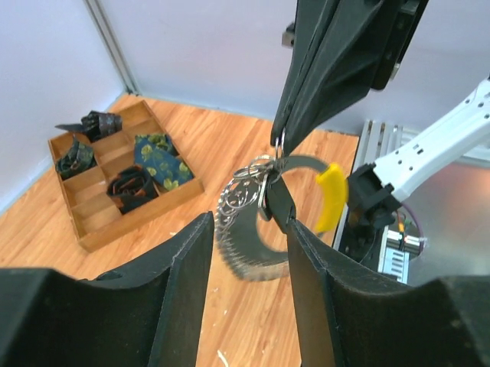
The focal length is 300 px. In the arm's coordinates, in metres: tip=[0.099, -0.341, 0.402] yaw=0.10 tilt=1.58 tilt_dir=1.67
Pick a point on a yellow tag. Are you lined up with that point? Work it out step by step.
Yellow tag: at (332, 181)
Spot straight below the gripper: (273, 366)
Error right in the image ≈ 0.052 m
Error up in the image ≈ 0.048 m
Image right, in the arm's axes = (cos(yaw), sin(yaw)) = (cos(0.10), sin(0.10)) = (0.995, 0.100)
Image up, in the arm's axes = (-sin(yaw), cos(yaw)) = (-0.100, 0.995)
Move = error right * image right + error up * image up = 0.052 * (0.995, 0.100) + 0.048 * (-0.100, 0.995) = (0.047, 0.053) m
Goal = tip + move = (0.099, -0.341) + (0.047, 0.053) = (0.146, -0.288) m
Distance to move = sqrt(0.047^2 + 0.053^2) = 0.071 m
Lined up (within 0.02 m)? 0.071 >= 0.02, so no
